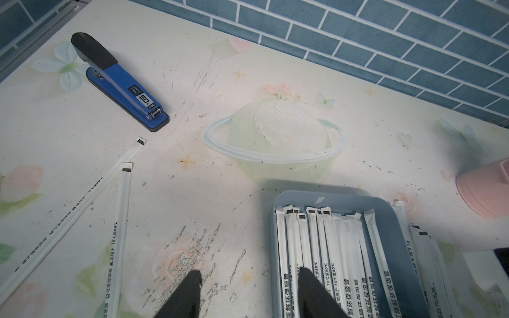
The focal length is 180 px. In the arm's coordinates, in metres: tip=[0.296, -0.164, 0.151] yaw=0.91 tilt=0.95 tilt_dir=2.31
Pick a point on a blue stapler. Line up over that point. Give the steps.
Blue stapler: at (106, 74)
Going straight down, the gripper lands at: (221, 267)
Offset right in the picture ≈ -0.177 m
Offset up in the picture ≈ 0.225 m
Picture right, in the arm's axes = (cos(yaw), sin(yaw)) = (cos(0.91), sin(0.91)) = (0.614, 0.790)
Picture up, in the arm's axes = (-sin(yaw), cos(yaw)) = (-0.790, 0.614)
Move = offset right × picture right + offset up × picture up = -0.177 × (0.614, 0.790) + 0.225 × (-0.790, 0.614) = (-0.286, -0.002) m
Goal = tip + move = (0.296, -0.164) + (-0.286, -0.002) = (0.010, -0.166) m
Distance to move = √((-0.286)² + (-0.002)²) = 0.286 m
Lined up already (within 0.02 m)? 0.286 ≥ 0.02, so no
